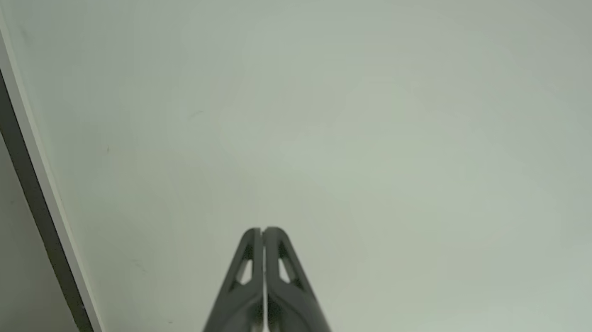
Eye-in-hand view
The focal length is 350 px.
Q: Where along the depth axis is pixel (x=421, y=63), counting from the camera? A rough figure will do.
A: About 24 in.
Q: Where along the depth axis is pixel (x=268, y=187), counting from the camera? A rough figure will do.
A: About 27 in.
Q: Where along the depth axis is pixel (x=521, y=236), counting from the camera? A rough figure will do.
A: About 31 in.
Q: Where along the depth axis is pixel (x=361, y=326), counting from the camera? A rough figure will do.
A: About 34 in.
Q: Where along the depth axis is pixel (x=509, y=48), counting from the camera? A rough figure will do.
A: About 24 in.
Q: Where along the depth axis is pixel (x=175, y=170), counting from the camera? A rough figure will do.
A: About 26 in.
